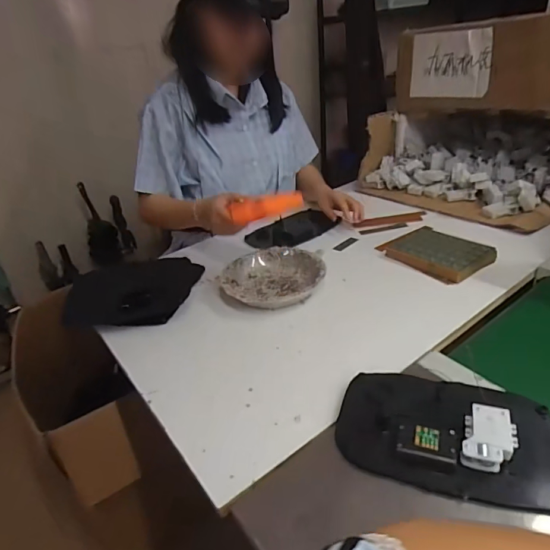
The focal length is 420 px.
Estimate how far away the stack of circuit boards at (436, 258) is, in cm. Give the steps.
Endpoints: (376, 248), (497, 254)
Actual size ≈ 24.0 cm
Size in the image = sqrt((497 - 376)^2 + (254 - 248)^2) = 121 px
Distance = focal length * actual size / size in the image = 420 * 24.0 / 121 = 83.3 cm
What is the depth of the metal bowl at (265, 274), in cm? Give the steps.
Endpoints: (219, 287), (326, 266)
Actual size ≈ 20.6 cm
Size in the image = sqrt((326 - 219)^2 + (287 - 266)^2) = 109 px
Distance = focal length * actual size / size in the image = 420 * 20.6 / 109 = 79.4 cm
